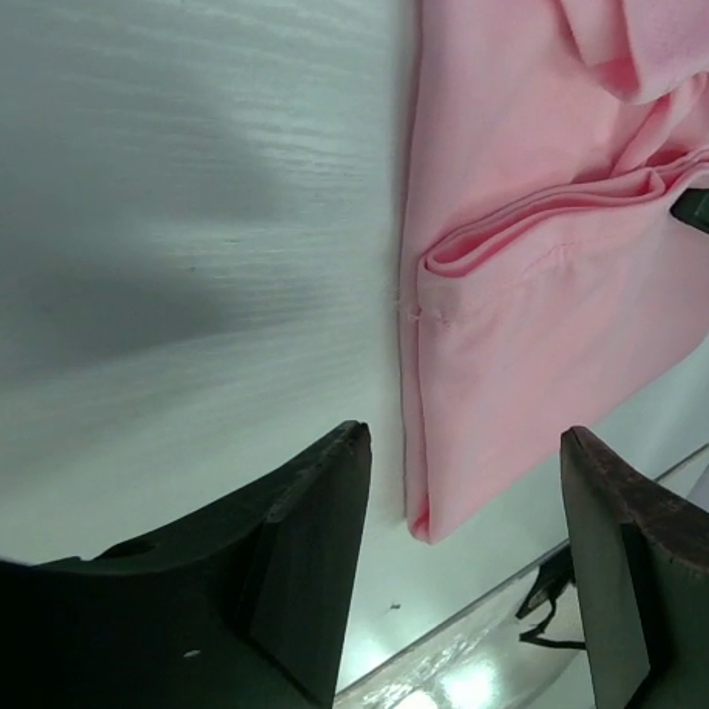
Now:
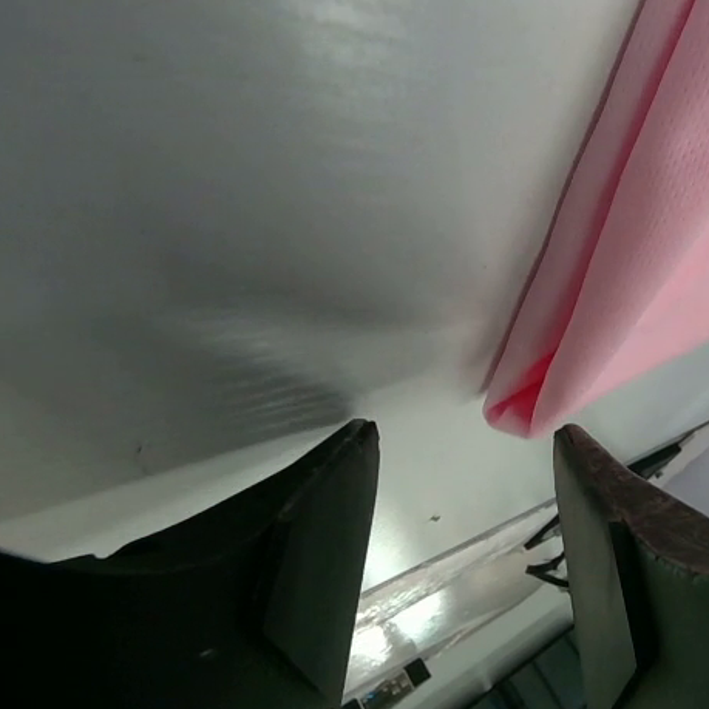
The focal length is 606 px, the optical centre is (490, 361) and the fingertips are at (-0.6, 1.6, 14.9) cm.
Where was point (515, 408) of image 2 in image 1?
[423, 525]
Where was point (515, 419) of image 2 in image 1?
[424, 532]
